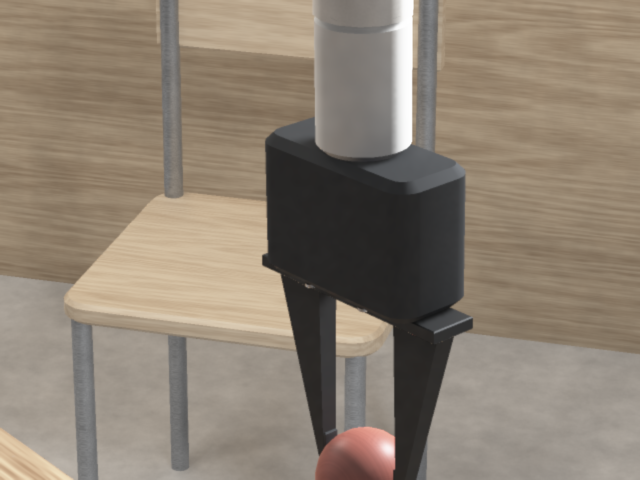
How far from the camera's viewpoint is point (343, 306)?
117.56 inches

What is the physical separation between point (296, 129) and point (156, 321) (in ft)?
6.58

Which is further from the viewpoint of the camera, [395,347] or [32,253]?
[32,253]

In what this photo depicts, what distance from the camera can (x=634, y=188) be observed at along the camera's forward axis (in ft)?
12.40

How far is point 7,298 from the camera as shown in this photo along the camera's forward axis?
4092 mm

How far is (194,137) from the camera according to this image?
13.014ft

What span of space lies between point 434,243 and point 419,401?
75mm

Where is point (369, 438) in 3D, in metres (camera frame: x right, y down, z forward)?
(0.022, 0.089, 1.005)

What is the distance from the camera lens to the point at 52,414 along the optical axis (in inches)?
144.95

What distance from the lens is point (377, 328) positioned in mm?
2925

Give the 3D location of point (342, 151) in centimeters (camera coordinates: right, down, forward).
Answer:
(0.9, -3.7, 93.6)

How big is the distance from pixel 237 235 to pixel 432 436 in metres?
0.60

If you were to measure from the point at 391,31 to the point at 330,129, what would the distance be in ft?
0.16

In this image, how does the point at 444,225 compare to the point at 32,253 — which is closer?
the point at 444,225

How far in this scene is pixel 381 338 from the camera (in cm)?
292.5

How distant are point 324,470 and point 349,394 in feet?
6.34

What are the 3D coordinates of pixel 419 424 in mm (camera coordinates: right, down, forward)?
(43, 80, 972)

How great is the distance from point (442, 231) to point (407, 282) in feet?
0.09

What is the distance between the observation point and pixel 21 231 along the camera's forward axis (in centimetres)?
413.8

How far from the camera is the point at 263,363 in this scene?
3.85 m
